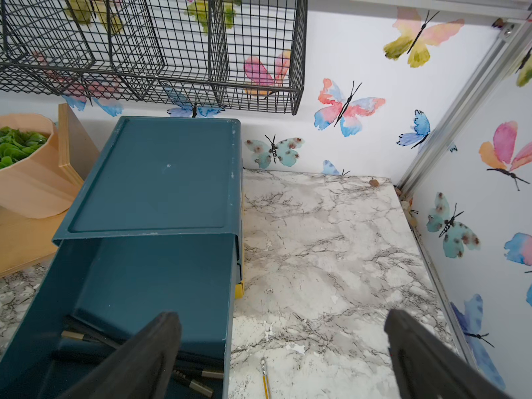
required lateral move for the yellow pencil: left
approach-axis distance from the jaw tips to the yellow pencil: 12.6 centimetres
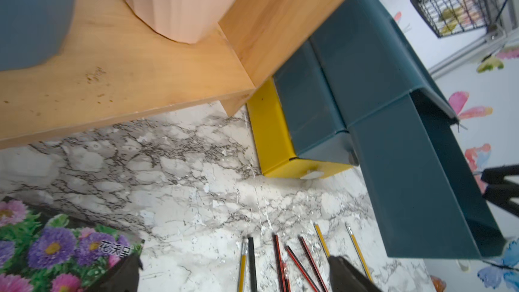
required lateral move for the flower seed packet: left
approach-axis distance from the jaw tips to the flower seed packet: 4.1 centimetres
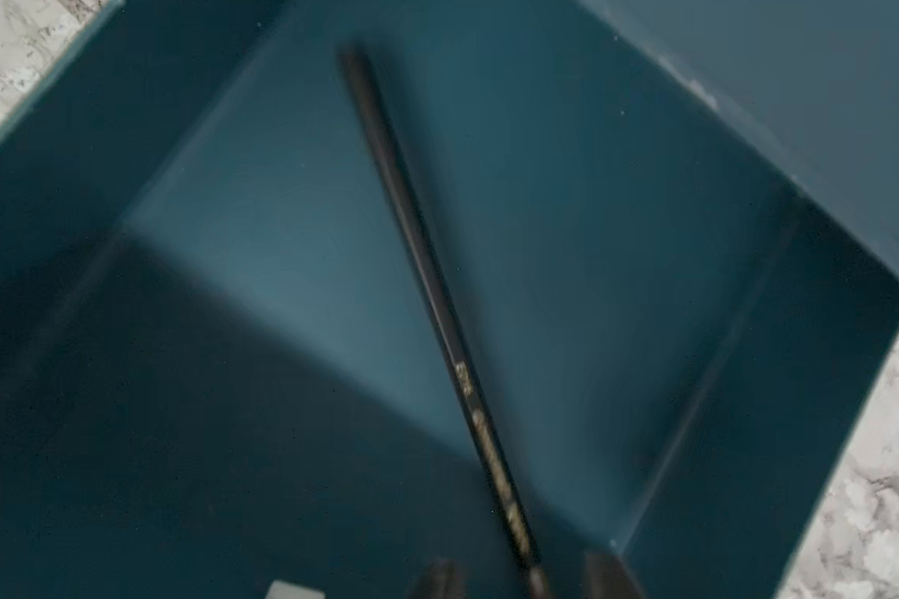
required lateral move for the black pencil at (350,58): left
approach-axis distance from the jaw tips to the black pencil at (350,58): 10.2 centimetres
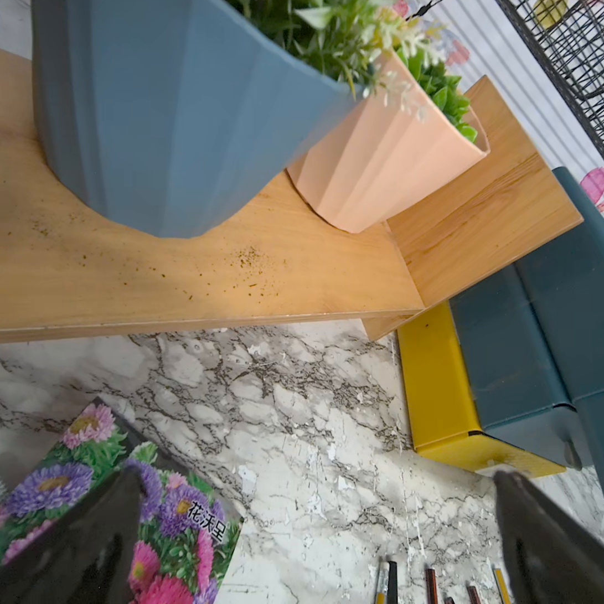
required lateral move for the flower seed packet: left
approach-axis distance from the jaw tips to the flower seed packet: 6.2 centimetres
